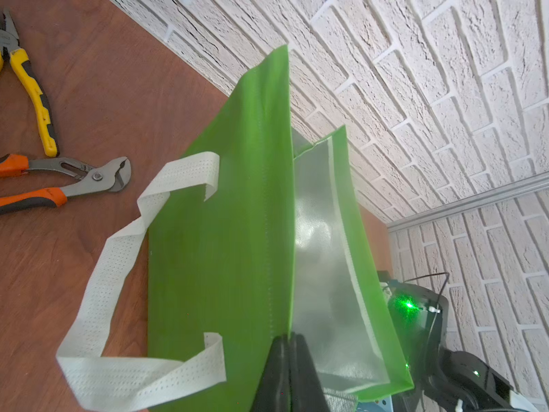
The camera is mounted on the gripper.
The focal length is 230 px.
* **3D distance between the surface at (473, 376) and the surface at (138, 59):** 68 cm.
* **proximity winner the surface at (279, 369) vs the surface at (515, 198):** The surface at (279, 369).
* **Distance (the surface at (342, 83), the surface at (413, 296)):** 42 cm.
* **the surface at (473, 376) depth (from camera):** 28 cm.
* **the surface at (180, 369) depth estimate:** 14 cm.
